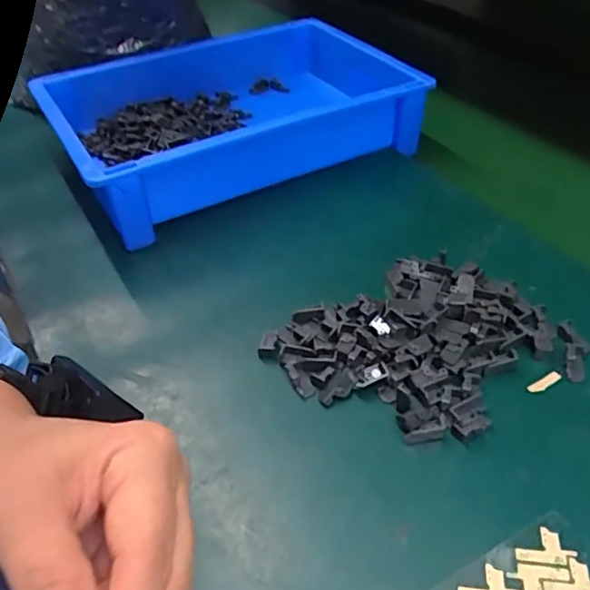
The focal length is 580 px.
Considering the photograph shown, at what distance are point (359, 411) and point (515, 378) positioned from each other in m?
0.093

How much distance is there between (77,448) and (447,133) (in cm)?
49.5

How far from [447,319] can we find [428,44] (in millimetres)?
633

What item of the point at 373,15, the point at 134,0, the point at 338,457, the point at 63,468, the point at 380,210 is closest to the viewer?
the point at 63,468

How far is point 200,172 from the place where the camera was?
446 mm

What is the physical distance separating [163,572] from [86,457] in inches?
1.74

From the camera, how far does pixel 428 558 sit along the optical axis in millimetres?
271

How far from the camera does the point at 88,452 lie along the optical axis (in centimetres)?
19.1

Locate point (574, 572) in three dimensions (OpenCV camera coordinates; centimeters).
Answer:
(12.5, 12.4, 26.1)

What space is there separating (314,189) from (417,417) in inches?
9.48

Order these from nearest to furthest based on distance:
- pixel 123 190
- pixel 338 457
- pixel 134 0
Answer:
pixel 338 457 → pixel 123 190 → pixel 134 0

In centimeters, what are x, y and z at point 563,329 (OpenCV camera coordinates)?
(16.4, 2.1, 35.7)

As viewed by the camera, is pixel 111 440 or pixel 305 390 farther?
pixel 305 390

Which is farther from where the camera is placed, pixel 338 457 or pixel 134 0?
pixel 134 0

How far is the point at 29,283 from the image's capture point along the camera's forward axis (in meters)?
0.442

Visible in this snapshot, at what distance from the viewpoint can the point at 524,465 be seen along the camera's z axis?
305 mm

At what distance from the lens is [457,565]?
10.50 inches

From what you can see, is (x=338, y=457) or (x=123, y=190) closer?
(x=338, y=457)

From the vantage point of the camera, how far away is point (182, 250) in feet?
1.485

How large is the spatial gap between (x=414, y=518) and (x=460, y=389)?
79 millimetres

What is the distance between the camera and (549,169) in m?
0.527

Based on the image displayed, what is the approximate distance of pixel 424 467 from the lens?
30.6cm

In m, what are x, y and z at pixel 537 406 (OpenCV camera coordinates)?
(0.137, 0.063, 0.329)
